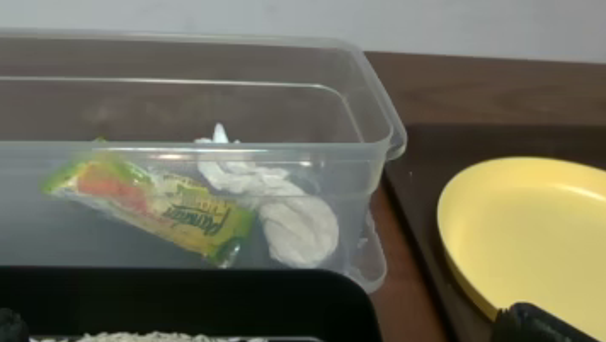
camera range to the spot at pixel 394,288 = 32.8 centimeters
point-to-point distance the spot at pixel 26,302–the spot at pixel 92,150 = 8.6 centimeters
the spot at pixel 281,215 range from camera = 28.6 centimeters
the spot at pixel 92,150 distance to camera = 24.6 centimeters
